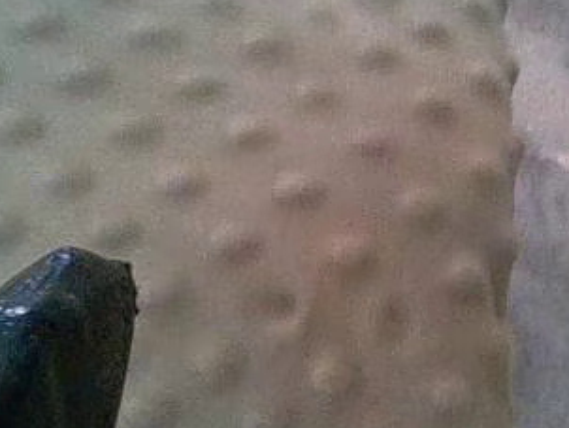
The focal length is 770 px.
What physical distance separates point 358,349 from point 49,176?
0.077 meters

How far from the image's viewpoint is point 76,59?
7.23 inches

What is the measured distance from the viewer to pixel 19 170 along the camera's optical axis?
0.172m

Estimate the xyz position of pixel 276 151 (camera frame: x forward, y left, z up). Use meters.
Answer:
(0.166, 0.001, 0.013)

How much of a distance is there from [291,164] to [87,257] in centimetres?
7.4

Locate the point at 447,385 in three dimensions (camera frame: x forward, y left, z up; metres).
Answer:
(0.150, -0.033, -0.034)

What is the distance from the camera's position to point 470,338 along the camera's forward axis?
15.3 centimetres

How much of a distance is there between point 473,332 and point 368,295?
23mm

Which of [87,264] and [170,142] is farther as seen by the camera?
[170,142]

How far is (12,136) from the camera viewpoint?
176 millimetres

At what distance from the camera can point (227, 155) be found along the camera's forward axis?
16.6 cm

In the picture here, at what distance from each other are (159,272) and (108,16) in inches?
2.76

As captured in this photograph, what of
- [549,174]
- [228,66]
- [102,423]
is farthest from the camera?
[549,174]

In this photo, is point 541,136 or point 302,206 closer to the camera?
point 302,206

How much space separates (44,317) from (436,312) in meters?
0.093

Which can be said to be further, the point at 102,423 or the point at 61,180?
the point at 61,180

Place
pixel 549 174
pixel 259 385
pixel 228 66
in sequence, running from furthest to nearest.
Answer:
pixel 549 174, pixel 228 66, pixel 259 385

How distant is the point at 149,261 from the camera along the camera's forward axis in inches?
6.23

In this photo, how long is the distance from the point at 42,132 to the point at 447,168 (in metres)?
0.090

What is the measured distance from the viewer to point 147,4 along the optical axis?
190 millimetres

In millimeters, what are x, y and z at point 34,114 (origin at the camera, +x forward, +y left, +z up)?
(178, 56, 22)

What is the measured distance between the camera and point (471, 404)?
0.151 meters

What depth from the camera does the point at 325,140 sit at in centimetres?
16.6
